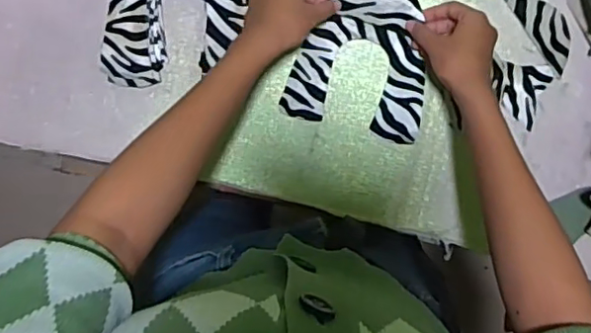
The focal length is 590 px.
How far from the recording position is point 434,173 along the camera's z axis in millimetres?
665

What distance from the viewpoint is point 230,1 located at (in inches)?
24.00

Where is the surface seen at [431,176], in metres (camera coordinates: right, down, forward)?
(0.154, 0.011, 0.666)

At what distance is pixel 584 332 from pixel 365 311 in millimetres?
155

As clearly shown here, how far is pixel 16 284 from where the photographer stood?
0.330 meters

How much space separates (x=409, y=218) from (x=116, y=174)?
356 millimetres

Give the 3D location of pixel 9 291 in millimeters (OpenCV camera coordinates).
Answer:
(-152, 66, 325)

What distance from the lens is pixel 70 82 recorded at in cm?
67.8

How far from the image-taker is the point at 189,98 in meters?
0.481

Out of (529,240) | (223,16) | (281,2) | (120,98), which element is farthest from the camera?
(120,98)

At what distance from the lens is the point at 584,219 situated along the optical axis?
65.6 cm

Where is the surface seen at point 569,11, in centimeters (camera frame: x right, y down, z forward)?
(30.0, -17.0, 63.3)

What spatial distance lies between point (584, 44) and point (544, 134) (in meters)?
0.106

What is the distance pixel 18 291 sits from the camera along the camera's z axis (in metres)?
0.326

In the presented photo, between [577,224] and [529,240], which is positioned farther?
[577,224]

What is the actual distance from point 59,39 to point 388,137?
0.383 m

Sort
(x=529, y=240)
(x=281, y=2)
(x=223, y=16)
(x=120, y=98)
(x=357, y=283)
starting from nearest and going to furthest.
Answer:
1. (x=357, y=283)
2. (x=529, y=240)
3. (x=281, y=2)
4. (x=223, y=16)
5. (x=120, y=98)

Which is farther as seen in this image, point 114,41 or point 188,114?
point 114,41

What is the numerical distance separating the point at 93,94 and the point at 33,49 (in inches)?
3.19

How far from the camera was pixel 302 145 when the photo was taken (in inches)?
26.11

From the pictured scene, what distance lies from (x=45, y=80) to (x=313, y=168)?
0.316 m

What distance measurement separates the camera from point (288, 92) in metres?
0.653

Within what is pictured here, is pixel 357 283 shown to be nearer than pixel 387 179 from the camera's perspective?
Yes
